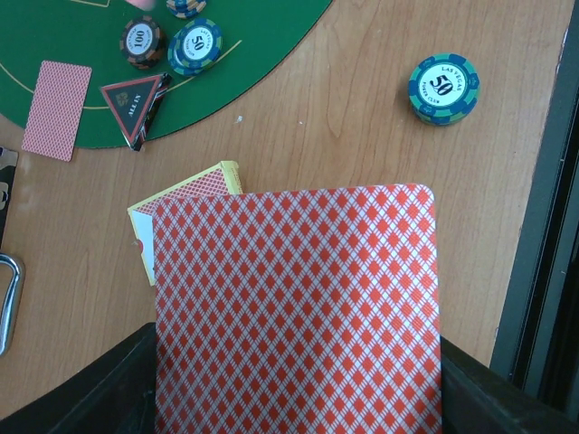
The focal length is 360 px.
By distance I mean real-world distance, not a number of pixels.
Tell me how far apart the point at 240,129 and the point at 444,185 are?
15.4 cm

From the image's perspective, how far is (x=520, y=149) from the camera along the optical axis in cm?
21.8

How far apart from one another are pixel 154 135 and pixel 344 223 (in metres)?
0.263

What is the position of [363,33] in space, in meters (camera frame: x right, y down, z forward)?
(0.055, -0.131, 0.249)

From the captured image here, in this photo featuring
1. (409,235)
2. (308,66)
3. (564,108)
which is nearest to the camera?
(409,235)

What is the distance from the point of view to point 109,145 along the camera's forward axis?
309 mm

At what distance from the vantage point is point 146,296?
293 mm

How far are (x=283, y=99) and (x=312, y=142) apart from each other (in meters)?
0.041

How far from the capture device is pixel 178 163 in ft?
0.951

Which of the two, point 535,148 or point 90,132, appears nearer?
point 535,148

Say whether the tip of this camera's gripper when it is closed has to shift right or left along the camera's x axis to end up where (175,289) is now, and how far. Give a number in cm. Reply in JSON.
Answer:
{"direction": "left", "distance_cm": 2.6}

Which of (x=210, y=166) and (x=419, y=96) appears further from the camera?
(x=210, y=166)

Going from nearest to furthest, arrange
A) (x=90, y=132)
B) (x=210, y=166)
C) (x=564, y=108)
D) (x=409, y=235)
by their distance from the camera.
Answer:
(x=409, y=235) → (x=564, y=108) → (x=210, y=166) → (x=90, y=132)

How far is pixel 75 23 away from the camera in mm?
327

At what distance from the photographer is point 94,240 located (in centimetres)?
31.2

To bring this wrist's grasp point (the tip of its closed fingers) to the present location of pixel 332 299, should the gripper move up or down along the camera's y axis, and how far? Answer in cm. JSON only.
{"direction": "up", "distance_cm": 1.7}

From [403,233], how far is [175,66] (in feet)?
0.888

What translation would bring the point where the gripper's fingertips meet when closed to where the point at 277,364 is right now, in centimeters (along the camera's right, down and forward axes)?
(-0.3, -0.3, -2.0)

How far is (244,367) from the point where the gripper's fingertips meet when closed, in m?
0.021

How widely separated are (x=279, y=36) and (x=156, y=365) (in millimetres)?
253

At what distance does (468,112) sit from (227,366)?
211mm

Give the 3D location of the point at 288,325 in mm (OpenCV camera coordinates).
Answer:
(0, 23, 75)

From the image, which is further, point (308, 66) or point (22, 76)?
point (22, 76)

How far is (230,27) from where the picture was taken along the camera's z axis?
279 millimetres

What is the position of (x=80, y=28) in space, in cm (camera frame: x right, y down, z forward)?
(-19.2, -17.7, 32.6)

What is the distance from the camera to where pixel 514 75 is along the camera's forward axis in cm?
22.0

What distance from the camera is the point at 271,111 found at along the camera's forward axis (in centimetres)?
26.7
